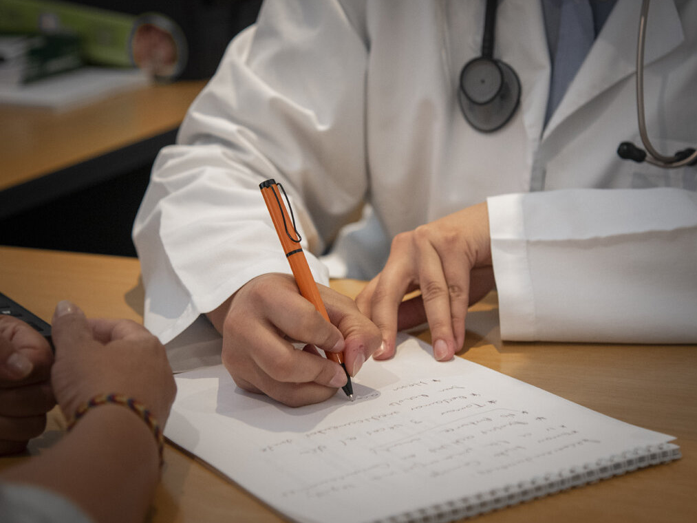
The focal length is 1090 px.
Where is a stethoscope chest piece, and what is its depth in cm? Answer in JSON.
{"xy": [488, 93], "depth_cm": 82.9}
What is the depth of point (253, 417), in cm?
59.0
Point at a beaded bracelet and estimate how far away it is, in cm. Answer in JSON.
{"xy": [130, 405], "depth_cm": 51.7}
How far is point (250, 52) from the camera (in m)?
0.866
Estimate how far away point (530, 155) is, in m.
0.824
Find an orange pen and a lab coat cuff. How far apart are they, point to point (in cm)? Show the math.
Orange pen: pixel (298, 261), depth ≈ 62.4 cm
Lab coat cuff: pixel (511, 268), depth ≈ 70.0 cm
Gap in the image plane ≈ 13.1 cm
Depth gap = 70.0 - 62.4 = 7.6 cm
Distance = √(gap in the image plane² + depth gap²) = √(13.1² + 7.6²) = 15.1 cm
